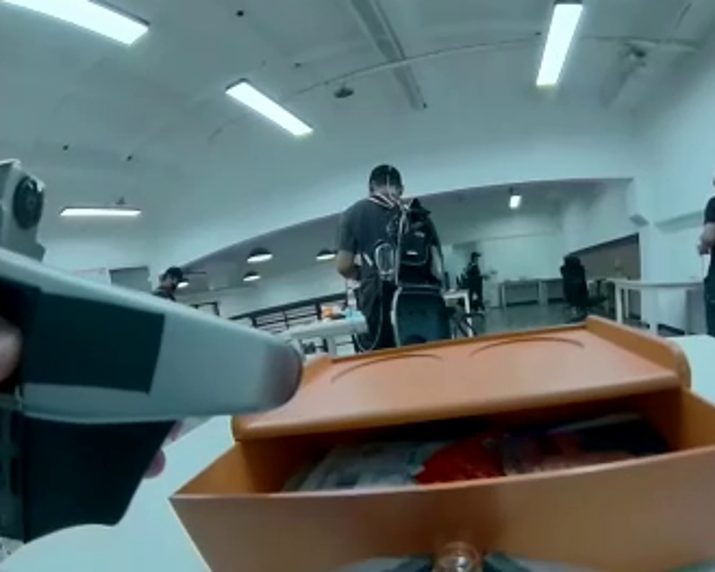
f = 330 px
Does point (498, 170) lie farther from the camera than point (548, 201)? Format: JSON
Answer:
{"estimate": false}
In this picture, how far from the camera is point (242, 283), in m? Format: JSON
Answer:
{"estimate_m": 5.96}
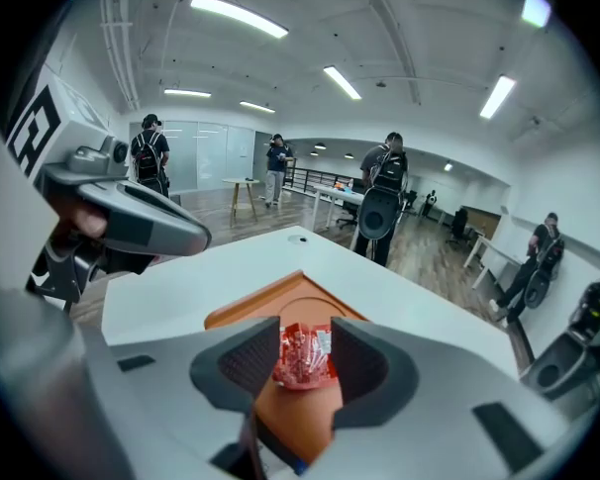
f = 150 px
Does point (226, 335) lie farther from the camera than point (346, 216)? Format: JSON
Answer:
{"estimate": false}
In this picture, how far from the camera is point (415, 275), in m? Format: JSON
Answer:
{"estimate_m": 1.69}
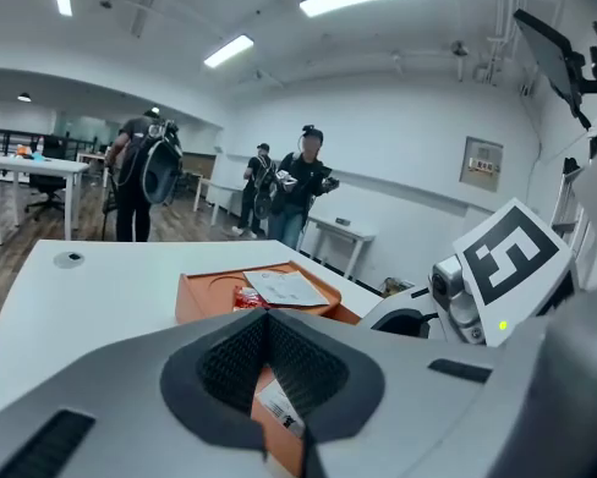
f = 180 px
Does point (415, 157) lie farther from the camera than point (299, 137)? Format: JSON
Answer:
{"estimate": false}
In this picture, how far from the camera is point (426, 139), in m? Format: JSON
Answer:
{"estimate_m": 1.91}
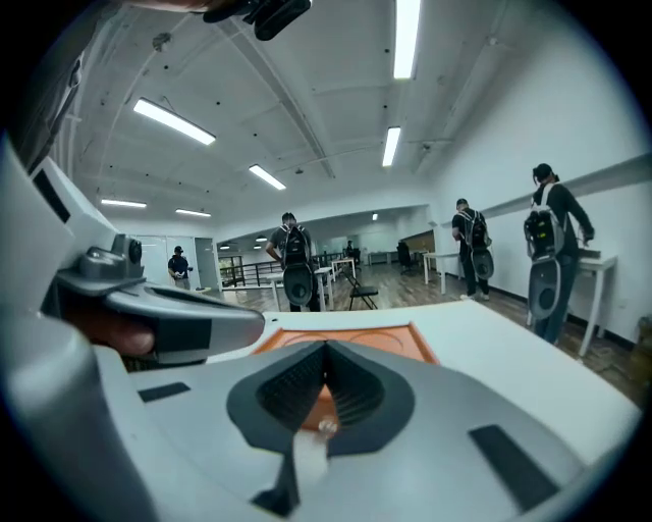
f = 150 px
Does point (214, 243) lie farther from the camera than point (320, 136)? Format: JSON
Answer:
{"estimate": true}
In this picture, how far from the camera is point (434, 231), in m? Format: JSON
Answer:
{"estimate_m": 3.76}
